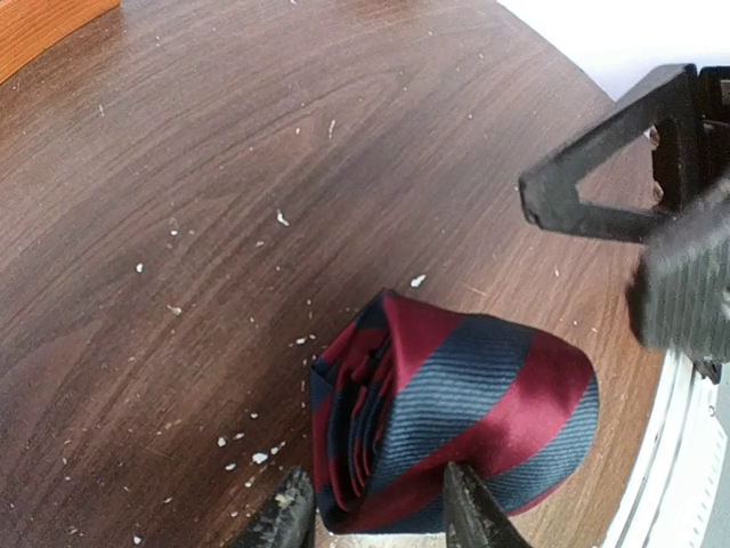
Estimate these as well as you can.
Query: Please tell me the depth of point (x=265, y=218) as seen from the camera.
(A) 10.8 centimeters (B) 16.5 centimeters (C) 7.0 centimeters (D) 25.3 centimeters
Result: B
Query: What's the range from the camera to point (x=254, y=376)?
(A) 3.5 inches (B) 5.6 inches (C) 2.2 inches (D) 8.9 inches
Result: B
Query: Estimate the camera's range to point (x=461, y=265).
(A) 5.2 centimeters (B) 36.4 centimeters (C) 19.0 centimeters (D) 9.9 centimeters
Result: C
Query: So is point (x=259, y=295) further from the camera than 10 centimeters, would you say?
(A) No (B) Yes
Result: B
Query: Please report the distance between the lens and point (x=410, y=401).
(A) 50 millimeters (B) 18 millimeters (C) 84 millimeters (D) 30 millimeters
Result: C
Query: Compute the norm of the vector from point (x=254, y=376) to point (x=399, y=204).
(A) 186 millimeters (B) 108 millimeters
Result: B
